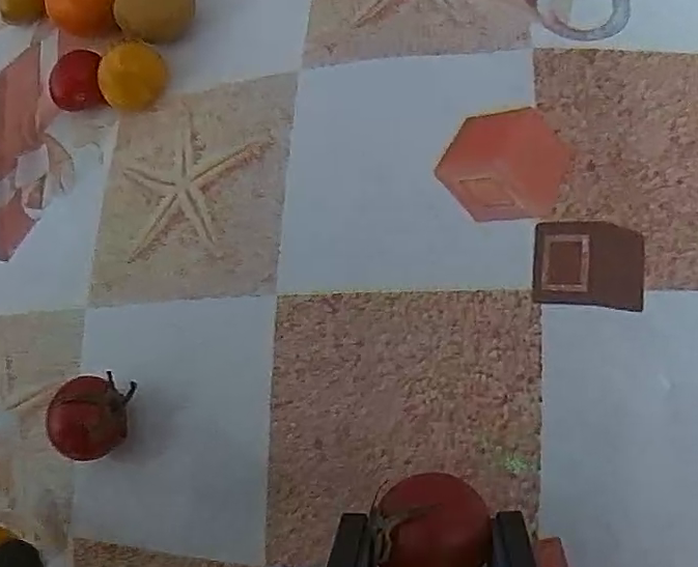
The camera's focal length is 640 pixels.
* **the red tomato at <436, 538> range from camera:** 10.4 centimeters.
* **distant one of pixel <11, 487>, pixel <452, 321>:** Pixel <11, 487>.
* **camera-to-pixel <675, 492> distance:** 11.8 centimeters.
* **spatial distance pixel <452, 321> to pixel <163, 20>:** 12.9 centimeters.
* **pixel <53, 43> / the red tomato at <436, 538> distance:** 22.7 centimeters.
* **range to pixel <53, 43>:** 22.2 centimeters.
